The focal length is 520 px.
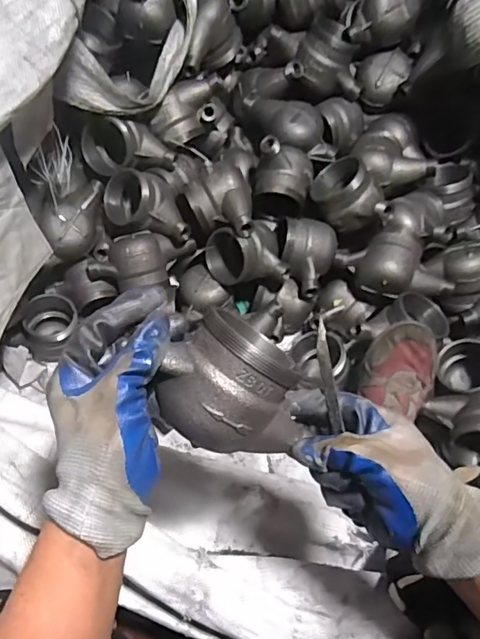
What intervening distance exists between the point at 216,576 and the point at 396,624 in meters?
0.168

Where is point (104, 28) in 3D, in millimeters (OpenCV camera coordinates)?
(-200, -413, 805)

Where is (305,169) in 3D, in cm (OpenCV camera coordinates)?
(8.6, -20.1, 77.3)

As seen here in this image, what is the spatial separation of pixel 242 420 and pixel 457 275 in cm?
53.5

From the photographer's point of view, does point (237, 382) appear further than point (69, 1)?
No

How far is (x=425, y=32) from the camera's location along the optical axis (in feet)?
2.777

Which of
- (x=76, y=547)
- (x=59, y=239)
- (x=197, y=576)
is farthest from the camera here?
(x=59, y=239)

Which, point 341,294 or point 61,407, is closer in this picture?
point 61,407

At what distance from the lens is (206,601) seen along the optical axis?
437mm

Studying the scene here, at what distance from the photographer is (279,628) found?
437 mm

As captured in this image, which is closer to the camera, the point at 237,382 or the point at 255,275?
the point at 237,382

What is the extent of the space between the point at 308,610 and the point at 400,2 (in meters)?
0.788

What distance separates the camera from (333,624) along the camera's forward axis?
1.528 ft

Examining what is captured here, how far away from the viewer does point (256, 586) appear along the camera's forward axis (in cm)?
47.1

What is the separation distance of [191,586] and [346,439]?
216 millimetres

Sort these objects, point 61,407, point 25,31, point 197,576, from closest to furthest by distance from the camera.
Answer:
point 61,407 < point 197,576 < point 25,31

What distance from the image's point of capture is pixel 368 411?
0.379 m

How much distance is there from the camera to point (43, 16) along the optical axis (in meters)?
0.519

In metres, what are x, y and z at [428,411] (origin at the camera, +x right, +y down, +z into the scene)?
(0.245, 0.125, 0.701)

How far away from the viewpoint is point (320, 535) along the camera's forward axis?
0.542 meters

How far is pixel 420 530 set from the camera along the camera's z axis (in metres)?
0.323

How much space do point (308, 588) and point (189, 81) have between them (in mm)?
679

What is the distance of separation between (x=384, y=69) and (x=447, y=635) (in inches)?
30.02
